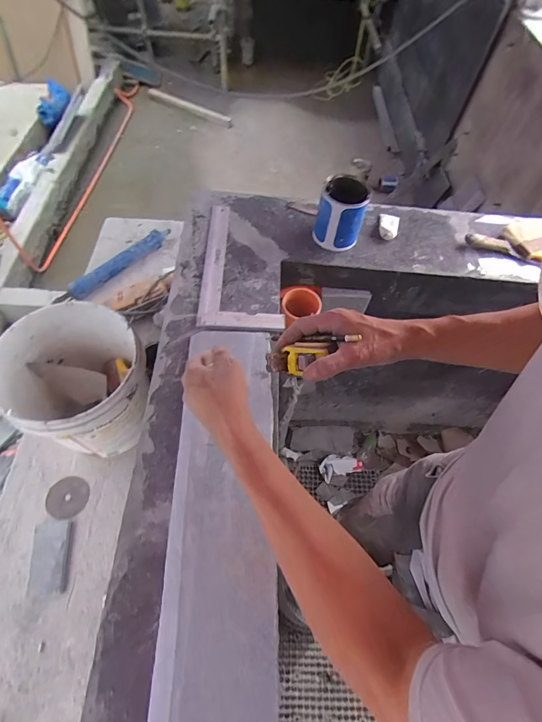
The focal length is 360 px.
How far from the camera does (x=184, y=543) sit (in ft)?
1.617

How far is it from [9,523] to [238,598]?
29.98 inches

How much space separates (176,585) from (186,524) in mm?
72

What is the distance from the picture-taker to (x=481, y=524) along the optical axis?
27.3cm

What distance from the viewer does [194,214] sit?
34.35 inches

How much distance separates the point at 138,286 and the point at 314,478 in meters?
1.160

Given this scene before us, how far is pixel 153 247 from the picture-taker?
1.391m

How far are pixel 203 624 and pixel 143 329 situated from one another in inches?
37.04

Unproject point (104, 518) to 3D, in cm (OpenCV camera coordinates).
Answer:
(-41.4, 39.2, 90.4)

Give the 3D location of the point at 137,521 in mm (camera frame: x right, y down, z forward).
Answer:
(-192, 231, 524)

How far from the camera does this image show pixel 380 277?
84.0 cm

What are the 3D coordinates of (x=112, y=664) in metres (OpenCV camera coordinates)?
(-0.192, 0.369, 0.442)

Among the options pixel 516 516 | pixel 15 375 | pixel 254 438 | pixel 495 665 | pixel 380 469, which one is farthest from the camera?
pixel 380 469

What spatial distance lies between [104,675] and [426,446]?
1.722 m

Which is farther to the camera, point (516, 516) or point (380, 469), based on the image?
point (380, 469)

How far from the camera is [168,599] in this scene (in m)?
0.471

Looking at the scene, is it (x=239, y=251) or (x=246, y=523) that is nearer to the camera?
(x=246, y=523)

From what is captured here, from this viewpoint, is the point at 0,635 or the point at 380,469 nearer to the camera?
the point at 0,635

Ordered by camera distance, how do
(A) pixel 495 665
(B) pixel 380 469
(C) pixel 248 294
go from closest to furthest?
(A) pixel 495 665
(C) pixel 248 294
(B) pixel 380 469

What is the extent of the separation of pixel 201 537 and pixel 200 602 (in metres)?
0.075

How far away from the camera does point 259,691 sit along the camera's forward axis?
426 millimetres

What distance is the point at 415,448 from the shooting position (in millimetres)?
1835

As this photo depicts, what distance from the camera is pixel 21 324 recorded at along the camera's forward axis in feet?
2.624
